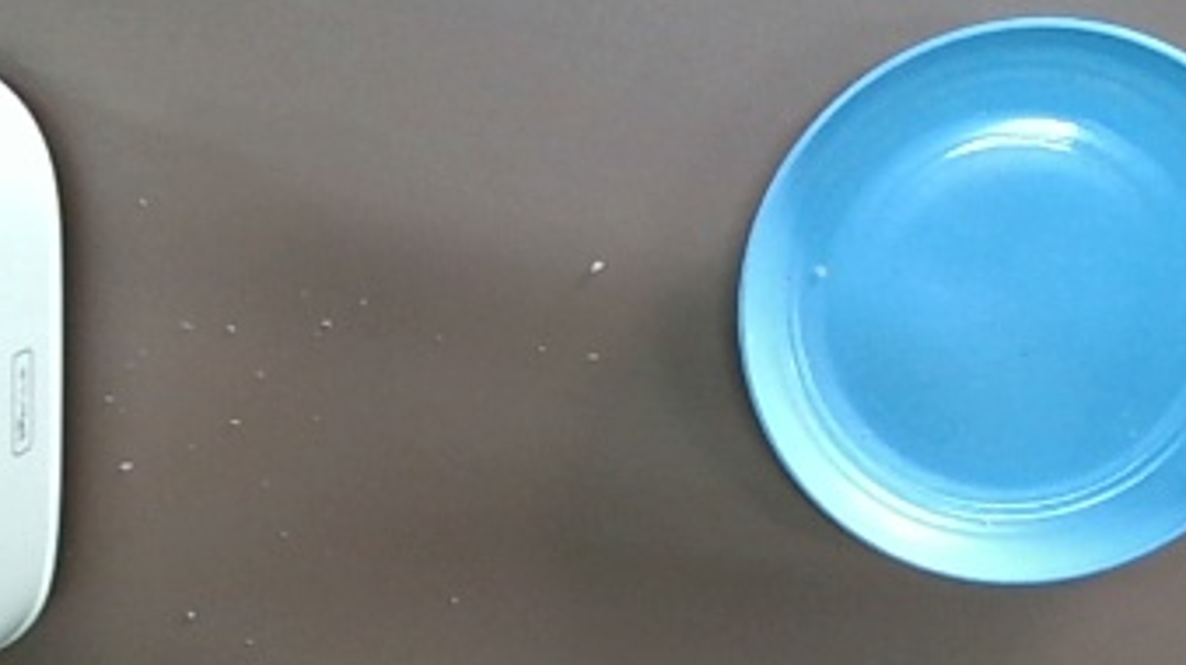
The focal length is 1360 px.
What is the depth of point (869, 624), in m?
0.53
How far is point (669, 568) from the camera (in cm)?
52.4
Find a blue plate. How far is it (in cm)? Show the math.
Position in the image: (1030, 299)
Endpoints: (1030, 22), (1030, 579)
Size in the image = 579 - 22 = 557 px
True size ≈ 19.5 cm
Depth = focal length * true size / size in the image = 1360 * 19.5 / 557 = 47.6 cm
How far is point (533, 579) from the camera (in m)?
0.53
